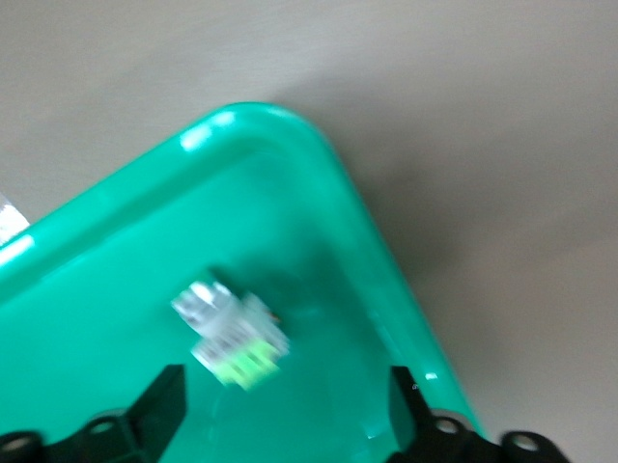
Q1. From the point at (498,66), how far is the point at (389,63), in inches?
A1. 2.1in

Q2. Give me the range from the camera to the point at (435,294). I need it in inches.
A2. 8.8in

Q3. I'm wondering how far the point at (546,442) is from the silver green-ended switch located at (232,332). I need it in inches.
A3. 5.6in

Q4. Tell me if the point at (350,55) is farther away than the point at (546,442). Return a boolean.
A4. True

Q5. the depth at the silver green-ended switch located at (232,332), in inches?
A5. 7.7in

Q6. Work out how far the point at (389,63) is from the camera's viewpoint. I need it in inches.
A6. 7.1in

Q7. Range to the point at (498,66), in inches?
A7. 7.2in

